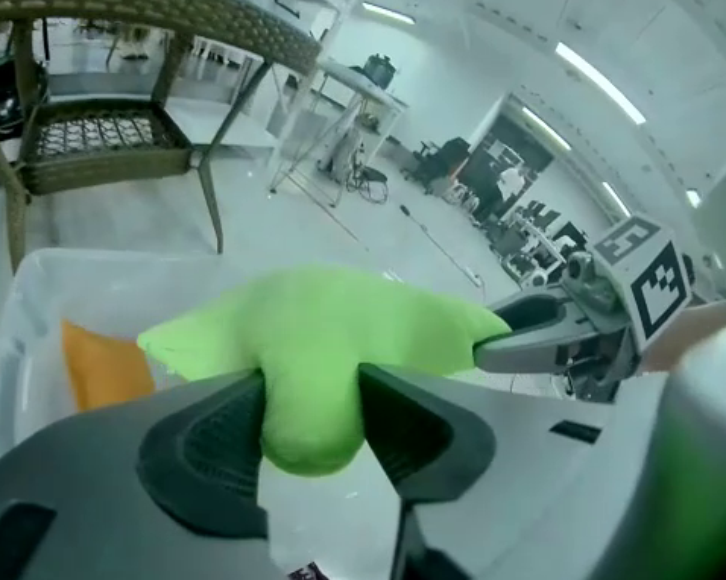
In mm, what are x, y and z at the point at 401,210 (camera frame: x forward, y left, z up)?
(2061, -376, 728)

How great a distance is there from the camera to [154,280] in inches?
18.36

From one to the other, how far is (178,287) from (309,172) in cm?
128.4

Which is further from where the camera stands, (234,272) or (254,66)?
(254,66)

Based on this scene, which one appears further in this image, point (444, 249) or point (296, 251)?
point (444, 249)

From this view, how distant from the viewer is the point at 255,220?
0.859 metres

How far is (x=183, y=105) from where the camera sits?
0.783 meters

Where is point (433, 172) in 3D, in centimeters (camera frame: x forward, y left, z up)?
(336.4, -118.5, 182.1)

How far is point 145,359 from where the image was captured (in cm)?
32.8

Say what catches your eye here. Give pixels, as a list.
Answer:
- green point (321, 328)

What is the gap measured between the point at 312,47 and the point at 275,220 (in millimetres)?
755

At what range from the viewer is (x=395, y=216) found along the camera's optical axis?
185.7 centimetres

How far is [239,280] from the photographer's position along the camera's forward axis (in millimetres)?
656

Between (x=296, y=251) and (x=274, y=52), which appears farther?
(x=296, y=251)

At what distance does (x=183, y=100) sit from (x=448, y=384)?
1.742 metres

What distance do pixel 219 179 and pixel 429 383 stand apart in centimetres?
118.3

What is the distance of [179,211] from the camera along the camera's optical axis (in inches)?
24.93

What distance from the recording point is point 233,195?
33.87 inches
